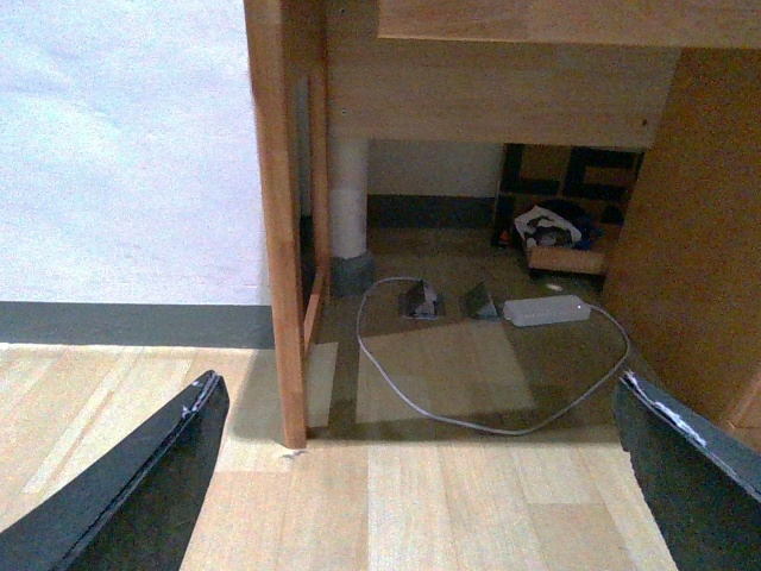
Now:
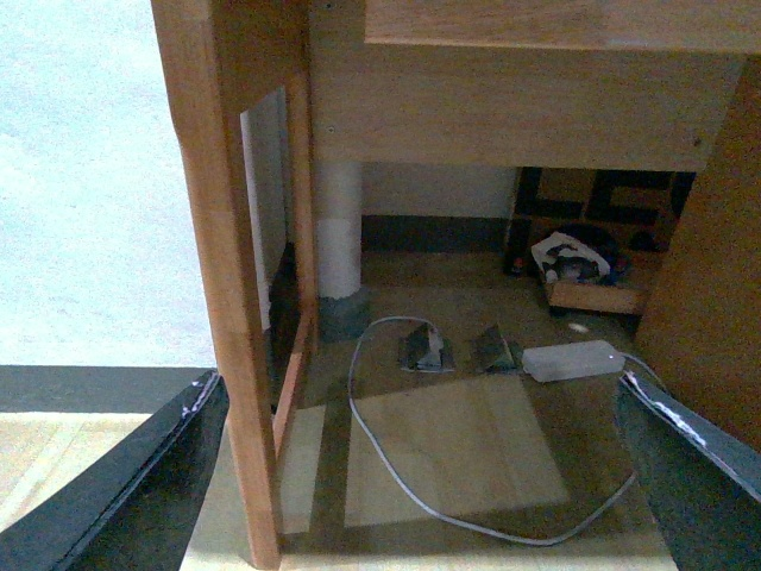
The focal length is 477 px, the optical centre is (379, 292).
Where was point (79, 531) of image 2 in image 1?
on the gripper
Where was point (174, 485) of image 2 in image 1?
on the gripper
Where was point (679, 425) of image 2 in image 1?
on the gripper
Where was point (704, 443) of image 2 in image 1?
on the gripper
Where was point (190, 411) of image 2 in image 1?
on the gripper
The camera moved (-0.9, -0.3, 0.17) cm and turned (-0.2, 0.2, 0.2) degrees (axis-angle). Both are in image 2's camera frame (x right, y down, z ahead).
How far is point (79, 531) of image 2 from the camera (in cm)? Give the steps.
Match in image 1: it moves with the camera, so can't triangulate
Depth by eye ≈ 6.2 cm
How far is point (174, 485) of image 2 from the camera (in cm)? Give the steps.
Match in image 1: it moves with the camera, so can't triangulate
Depth by eye ≈ 8.0 cm
